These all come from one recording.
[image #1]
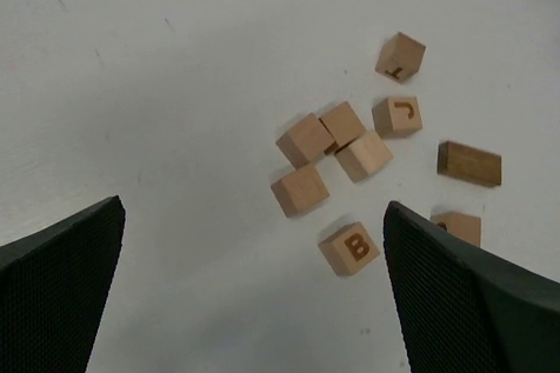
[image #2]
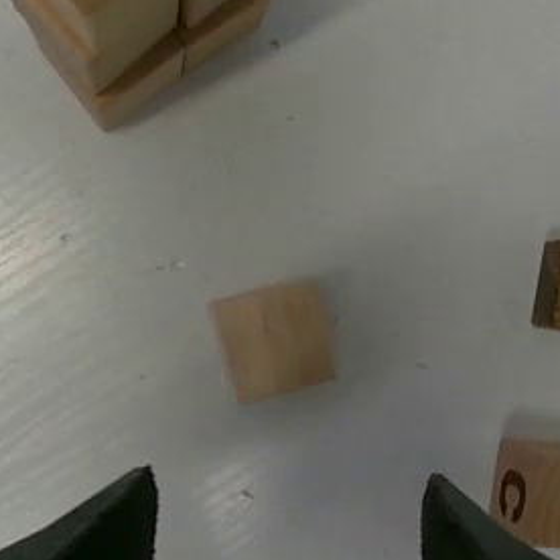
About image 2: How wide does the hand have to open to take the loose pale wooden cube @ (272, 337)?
About 32 millimetres.

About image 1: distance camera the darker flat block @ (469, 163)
Estimated at 416 millimetres.

